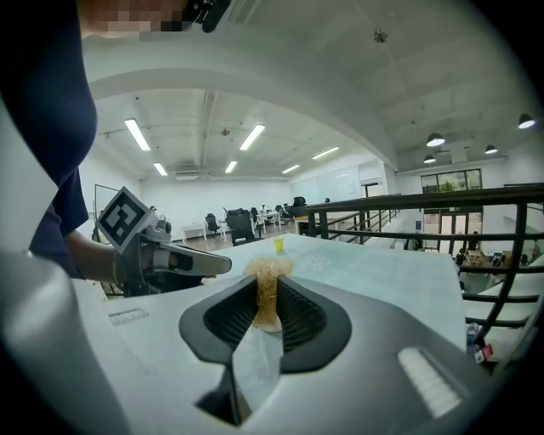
1. Roughly how far is the spot at pixel (167, 207) from the spot at pixel (310, 230) in the actual scene, in metres? Roughly is fine. Format: JSON
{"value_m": 6.5}
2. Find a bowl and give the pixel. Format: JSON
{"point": null}
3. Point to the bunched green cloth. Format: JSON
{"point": null}
4. Is the spot at pixel (213, 212) farther from the camera than the spot at pixel (284, 274), or is it the other way around? Format: JSON
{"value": "spot at pixel (213, 212)"}
